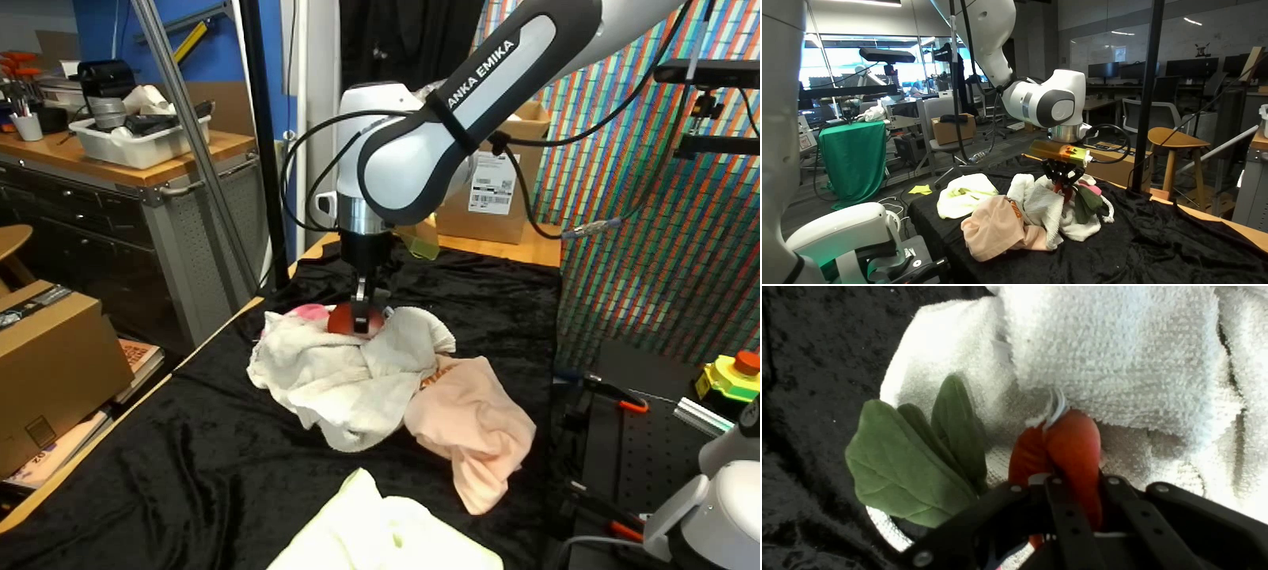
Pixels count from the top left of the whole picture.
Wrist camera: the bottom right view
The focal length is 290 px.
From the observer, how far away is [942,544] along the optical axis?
0.09 m

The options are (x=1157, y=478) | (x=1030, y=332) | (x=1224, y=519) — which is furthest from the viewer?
(x=1157, y=478)

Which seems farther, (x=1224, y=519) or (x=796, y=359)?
(x=796, y=359)

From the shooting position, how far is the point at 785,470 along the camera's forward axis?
22.7 centimetres

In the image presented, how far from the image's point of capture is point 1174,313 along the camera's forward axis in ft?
0.42

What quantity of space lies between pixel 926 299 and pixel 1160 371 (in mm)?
157

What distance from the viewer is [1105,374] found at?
0.418 feet

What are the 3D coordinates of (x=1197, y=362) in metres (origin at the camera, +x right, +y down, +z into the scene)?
(0.081, -0.030, 0.129)

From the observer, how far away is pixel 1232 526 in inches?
3.82

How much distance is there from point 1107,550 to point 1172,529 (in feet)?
0.07

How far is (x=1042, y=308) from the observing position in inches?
4.77

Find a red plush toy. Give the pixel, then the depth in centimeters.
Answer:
(1074, 440), 12.5 centimeters

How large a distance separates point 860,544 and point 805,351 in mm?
166

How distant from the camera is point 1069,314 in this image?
120 millimetres

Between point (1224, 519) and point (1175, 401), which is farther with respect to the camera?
point (1175, 401)

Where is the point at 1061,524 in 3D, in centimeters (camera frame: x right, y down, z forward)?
(1.4, 3.0, 9.1)

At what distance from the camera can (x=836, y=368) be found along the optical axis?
0.21 metres

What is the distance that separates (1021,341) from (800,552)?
27.0 centimetres
